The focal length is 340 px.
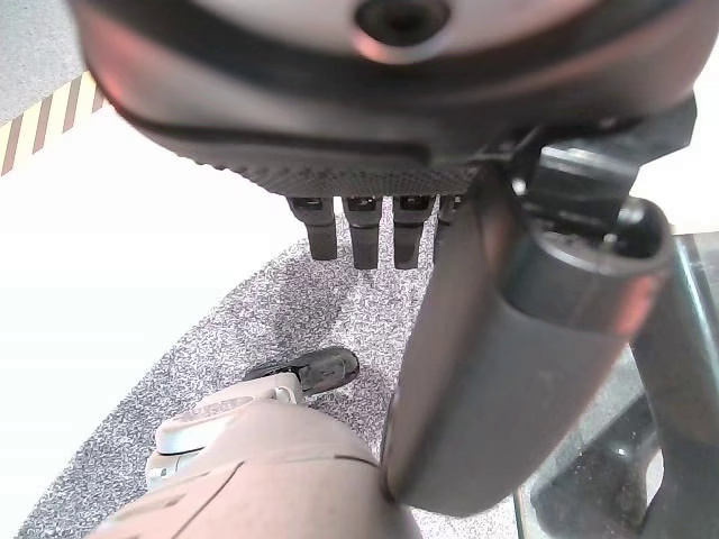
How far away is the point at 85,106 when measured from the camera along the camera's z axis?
0.562 m

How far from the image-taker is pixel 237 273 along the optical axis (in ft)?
1.833

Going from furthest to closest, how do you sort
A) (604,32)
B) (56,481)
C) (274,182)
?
(56,481) → (274,182) → (604,32)

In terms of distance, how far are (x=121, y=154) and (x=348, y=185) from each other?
663mm

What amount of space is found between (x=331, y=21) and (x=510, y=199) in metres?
0.032

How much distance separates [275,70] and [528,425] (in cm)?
6.8

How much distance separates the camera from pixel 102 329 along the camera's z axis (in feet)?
1.684

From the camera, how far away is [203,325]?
0.537 meters

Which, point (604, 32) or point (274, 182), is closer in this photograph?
point (604, 32)

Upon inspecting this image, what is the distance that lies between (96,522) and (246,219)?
48.9 centimetres

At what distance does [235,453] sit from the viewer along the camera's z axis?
138 millimetres

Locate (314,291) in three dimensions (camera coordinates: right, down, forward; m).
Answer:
(-0.110, 0.014, 0.576)

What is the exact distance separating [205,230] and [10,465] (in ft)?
1.394

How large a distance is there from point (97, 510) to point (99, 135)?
0.574 metres

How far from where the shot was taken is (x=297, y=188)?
8.6 cm

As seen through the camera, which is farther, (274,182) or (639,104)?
(274,182)

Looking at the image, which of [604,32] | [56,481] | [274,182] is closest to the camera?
[604,32]

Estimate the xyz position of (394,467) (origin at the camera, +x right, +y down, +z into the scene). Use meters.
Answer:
(0.004, 0.044, 0.081)

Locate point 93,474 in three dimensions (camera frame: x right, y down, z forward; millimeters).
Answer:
(-407, 272, 481)

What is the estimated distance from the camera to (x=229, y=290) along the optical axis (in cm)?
55.2

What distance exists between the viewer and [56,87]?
55.8 centimetres

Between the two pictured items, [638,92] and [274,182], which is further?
[274,182]

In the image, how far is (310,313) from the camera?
0.569m
